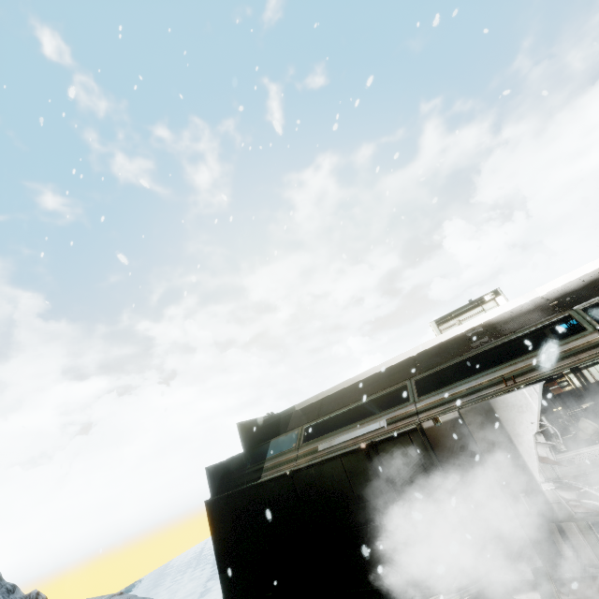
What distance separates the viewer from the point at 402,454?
20.6ft

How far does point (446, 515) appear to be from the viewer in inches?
224

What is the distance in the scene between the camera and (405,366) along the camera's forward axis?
903 centimetres

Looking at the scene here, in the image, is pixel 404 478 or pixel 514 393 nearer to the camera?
pixel 514 393

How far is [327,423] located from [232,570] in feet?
23.6

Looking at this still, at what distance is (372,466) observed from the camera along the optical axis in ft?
21.7

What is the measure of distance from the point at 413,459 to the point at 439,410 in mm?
1138

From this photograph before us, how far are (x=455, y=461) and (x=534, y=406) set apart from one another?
6.62ft

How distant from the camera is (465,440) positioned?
5871 mm

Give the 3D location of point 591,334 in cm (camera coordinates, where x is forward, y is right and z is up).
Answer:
(540, 526, -63)

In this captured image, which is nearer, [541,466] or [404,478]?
[541,466]

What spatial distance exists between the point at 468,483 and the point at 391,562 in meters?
2.31

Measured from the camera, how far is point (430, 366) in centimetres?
825

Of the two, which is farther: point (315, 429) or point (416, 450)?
point (315, 429)

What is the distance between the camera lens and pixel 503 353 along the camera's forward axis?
11.1 meters

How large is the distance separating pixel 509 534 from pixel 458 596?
137cm

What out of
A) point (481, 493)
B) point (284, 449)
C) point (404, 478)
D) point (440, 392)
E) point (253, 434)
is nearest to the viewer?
point (481, 493)

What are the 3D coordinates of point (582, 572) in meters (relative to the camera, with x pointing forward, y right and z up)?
(4.51, 4.26, -4.11)

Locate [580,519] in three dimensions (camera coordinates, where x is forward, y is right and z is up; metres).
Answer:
(4.39, 4.12, -3.23)

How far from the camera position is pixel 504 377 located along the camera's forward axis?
19.3 feet

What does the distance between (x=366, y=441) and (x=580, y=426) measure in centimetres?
893

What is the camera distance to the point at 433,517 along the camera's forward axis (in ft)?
19.1

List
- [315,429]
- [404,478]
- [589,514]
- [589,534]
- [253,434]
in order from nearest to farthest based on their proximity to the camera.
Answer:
[589,514], [589,534], [404,478], [253,434], [315,429]
